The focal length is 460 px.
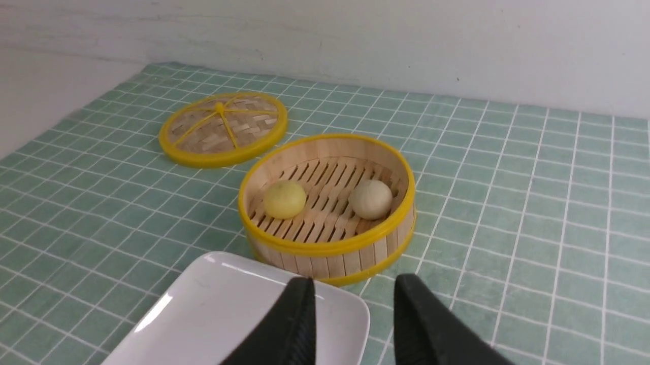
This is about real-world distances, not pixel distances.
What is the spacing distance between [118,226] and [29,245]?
0.407 feet

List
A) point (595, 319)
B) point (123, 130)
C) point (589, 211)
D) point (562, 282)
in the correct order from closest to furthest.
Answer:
point (595, 319) < point (562, 282) < point (589, 211) < point (123, 130)

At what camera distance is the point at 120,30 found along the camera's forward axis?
1105mm

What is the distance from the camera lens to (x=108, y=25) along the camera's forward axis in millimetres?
1112

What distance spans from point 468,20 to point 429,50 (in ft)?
0.278

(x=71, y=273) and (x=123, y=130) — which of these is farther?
(x=123, y=130)

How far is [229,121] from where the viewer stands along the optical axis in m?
0.783

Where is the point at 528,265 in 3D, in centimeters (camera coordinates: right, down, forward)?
(22.0, 8.6, 52.6)

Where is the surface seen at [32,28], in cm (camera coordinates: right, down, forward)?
(-82.3, -44.2, 125.3)

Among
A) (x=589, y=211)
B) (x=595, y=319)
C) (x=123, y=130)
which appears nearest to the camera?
(x=595, y=319)

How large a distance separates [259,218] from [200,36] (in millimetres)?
585

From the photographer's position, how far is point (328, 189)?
62.9 cm

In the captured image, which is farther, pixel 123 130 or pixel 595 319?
pixel 123 130

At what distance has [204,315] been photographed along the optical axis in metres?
0.519

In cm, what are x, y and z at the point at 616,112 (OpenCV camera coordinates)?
(44.0, -12.3, 72.3)

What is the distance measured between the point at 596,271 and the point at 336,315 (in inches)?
11.43

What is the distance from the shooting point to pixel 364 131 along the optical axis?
77.6 cm

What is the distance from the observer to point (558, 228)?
1.847 feet

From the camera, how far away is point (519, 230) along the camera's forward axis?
0.567 metres

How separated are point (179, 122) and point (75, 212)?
22.4cm

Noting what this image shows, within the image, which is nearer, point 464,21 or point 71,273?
point 71,273

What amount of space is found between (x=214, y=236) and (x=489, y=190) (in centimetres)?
37.9

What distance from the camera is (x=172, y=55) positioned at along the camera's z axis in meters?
1.084
